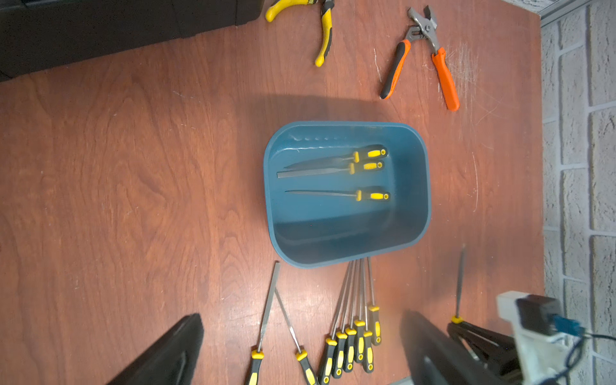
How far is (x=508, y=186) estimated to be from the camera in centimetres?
49.3

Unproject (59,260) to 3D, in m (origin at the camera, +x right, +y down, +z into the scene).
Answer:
(-0.267, 0.064, 0.235)

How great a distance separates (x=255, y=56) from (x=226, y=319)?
343mm

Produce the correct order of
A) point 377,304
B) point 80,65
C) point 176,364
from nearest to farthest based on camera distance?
point 176,364, point 80,65, point 377,304

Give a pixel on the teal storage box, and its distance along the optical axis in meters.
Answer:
(333, 243), 0.328 meters

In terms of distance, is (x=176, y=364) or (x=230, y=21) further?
(x=230, y=21)

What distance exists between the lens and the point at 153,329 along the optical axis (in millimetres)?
264

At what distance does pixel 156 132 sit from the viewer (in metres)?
0.265

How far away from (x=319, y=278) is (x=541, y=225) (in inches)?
23.88

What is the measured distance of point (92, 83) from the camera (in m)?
0.244

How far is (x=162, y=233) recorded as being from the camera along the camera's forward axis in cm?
26.7

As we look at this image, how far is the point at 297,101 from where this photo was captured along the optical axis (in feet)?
1.066

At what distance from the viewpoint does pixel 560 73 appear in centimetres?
53.7

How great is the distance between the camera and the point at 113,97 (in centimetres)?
25.1

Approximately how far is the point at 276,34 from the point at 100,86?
22.8 centimetres

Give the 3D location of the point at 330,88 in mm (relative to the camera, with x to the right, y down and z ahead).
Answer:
(43, -163, 343)

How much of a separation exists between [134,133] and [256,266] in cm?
21.6

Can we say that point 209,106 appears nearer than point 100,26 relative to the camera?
No
